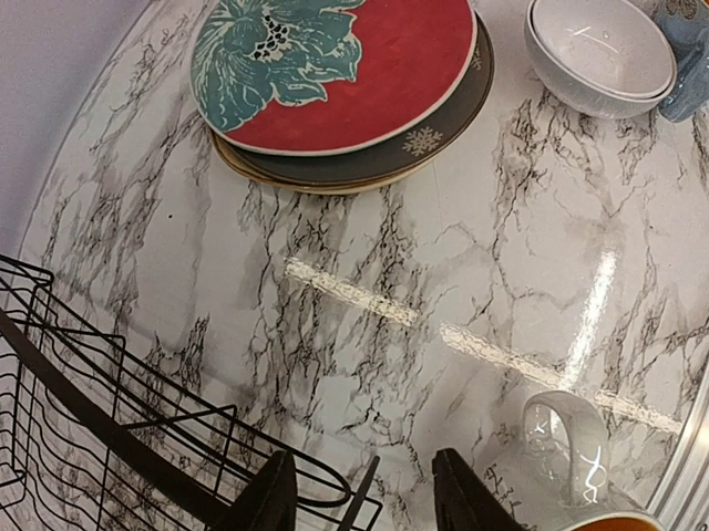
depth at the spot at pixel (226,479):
25.5 cm
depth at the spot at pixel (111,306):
29.7 cm
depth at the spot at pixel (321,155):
21.3 cm
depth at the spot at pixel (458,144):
26.0 cm
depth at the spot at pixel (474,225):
25.0 cm
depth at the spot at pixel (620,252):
22.8 cm
